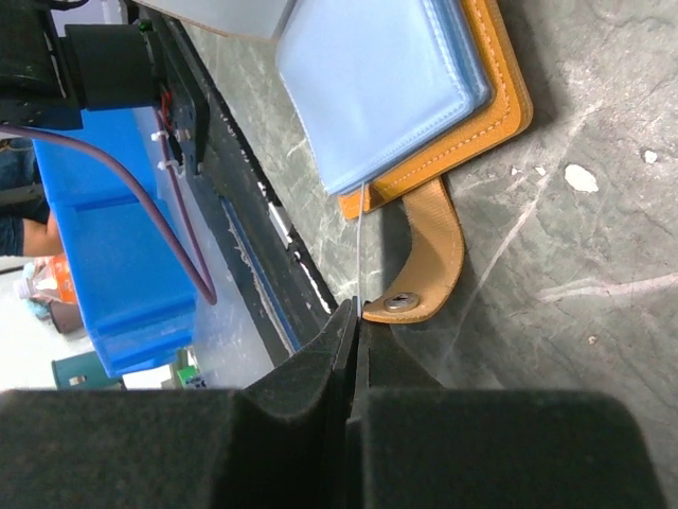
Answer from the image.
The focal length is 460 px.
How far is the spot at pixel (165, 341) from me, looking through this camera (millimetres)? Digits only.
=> 643
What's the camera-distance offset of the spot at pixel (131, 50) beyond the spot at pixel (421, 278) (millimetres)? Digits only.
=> 219
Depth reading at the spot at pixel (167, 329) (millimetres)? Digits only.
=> 610
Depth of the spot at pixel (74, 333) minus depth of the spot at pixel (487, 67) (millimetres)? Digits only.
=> 2849
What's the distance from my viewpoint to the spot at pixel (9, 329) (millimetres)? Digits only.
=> 2852
